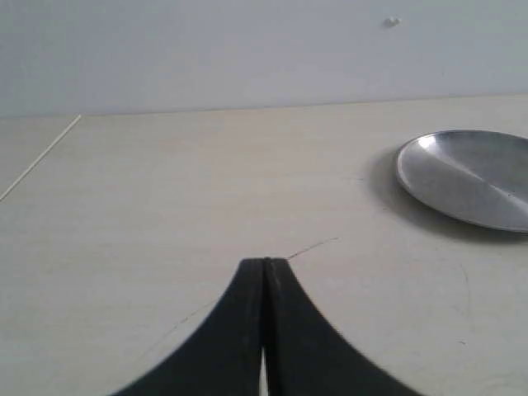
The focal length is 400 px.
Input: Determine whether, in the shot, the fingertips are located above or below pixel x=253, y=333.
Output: above
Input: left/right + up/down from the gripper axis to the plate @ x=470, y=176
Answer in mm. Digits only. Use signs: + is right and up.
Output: 238, -91
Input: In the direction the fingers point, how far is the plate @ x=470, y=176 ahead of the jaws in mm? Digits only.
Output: 343
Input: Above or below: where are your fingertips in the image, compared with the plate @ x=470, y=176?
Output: below
